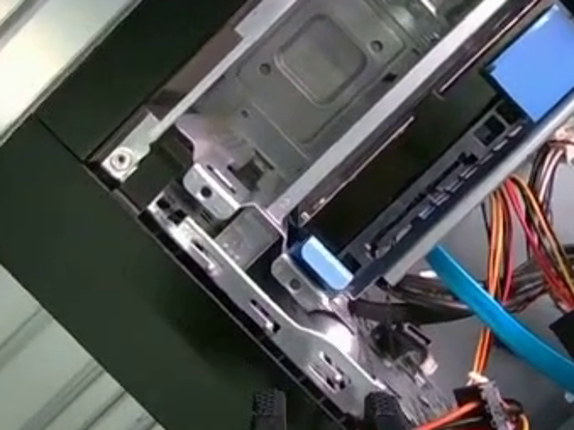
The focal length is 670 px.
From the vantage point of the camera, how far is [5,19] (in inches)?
13.42

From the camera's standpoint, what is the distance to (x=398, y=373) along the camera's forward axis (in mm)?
298

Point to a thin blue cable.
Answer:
(503, 325)

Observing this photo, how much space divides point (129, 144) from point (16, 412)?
254 mm

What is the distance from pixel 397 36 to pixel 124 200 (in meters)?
0.203

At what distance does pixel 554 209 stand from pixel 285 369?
214mm

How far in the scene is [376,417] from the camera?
0.140m

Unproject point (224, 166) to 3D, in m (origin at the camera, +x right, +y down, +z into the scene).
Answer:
(-0.021, -0.016, 0.222)

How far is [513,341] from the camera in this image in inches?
8.93

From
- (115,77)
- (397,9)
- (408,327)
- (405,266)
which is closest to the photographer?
(115,77)

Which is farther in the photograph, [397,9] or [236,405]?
[397,9]

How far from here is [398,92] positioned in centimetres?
18.7

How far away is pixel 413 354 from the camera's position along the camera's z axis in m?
0.343

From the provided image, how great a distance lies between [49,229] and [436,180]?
107 mm

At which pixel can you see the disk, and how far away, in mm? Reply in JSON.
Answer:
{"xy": [444, 195], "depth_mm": 194}

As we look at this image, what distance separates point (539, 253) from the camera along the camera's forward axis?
0.899ft

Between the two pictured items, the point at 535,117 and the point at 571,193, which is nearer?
the point at 535,117

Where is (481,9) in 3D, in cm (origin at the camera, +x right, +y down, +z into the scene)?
(5.4, -5.7, 18.3)

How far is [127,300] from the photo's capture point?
0.179m
